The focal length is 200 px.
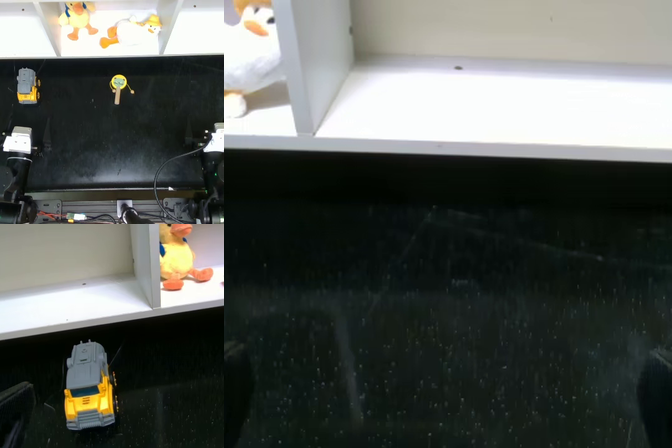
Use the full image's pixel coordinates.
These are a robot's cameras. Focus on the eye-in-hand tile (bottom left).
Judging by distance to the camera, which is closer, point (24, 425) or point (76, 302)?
point (24, 425)

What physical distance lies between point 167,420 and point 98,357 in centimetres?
11.4

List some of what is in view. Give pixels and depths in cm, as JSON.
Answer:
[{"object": "yellow plush duck", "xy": [179, 255], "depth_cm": 33.9}]

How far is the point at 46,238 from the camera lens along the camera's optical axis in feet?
1.344

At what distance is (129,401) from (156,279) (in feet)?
0.555

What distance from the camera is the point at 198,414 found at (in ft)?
0.794

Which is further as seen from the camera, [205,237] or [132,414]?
[205,237]

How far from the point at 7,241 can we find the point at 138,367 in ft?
1.165

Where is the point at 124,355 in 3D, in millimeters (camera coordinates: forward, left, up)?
(362, -22, -34)

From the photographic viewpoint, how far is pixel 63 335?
0.453 meters

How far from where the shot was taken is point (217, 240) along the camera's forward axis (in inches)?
15.48

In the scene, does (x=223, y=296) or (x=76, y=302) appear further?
(x=76, y=302)

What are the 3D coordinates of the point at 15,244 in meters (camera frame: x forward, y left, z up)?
(0.413, 0.193, 0.183)

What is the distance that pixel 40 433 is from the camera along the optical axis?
0.255 metres

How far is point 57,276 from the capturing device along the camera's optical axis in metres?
0.451

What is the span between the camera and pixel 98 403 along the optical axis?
0.224 meters

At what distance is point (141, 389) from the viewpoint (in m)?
0.289

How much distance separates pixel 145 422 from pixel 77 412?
0.281ft
